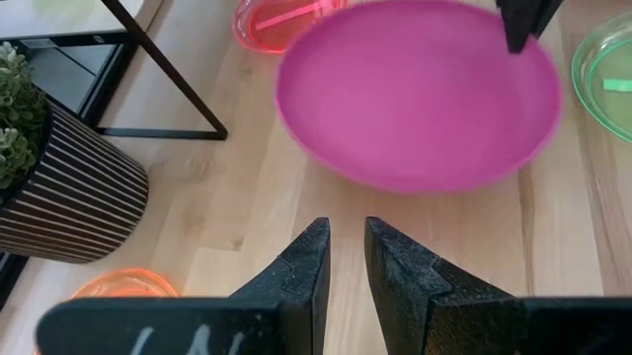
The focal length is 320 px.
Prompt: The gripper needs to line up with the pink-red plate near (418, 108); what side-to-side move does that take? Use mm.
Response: 61 mm right

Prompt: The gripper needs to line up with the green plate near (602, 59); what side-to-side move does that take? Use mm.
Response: 247 mm right

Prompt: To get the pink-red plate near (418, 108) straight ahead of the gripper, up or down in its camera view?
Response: up

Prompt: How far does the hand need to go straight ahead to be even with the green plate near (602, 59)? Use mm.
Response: approx. 212 mm

